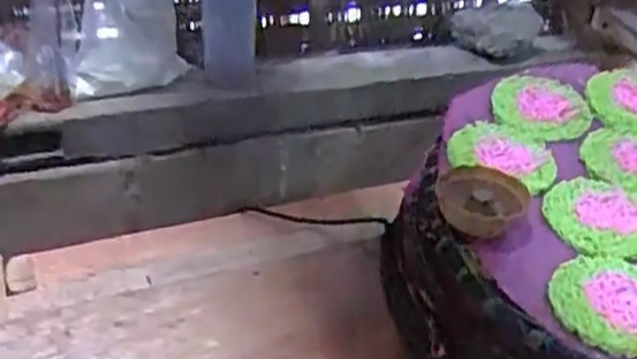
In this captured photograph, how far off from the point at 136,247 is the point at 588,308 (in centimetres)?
34.0

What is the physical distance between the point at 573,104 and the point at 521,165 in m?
0.102

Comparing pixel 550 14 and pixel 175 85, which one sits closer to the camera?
pixel 175 85

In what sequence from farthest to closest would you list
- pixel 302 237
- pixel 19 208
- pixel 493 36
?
pixel 493 36 → pixel 19 208 → pixel 302 237

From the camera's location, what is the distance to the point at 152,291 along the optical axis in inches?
23.10

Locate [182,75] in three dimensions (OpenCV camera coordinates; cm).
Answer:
(-16.6, -12.8, 99.1)

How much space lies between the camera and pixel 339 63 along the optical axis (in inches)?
41.62

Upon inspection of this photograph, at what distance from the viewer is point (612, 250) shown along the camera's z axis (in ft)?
1.668

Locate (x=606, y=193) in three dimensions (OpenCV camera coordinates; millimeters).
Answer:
(203, 10, 549)

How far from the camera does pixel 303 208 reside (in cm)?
68.0

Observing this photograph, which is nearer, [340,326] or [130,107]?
[340,326]

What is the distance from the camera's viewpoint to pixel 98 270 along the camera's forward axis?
612 millimetres

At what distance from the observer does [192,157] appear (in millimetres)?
995

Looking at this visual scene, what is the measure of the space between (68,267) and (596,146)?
1.352ft

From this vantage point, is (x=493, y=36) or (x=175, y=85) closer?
(x=175, y=85)

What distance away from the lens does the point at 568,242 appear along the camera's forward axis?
1.702 feet

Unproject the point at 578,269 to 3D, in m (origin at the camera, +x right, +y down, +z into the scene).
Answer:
(0.163, 0.057, 0.488)

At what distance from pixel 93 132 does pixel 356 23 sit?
0.399 metres

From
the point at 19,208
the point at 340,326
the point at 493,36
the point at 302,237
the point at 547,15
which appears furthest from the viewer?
the point at 547,15

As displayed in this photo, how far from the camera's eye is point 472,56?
1.059 metres

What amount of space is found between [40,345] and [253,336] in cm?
14.1

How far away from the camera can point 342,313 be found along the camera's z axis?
1.932 ft

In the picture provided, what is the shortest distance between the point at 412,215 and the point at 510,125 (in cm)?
10.3
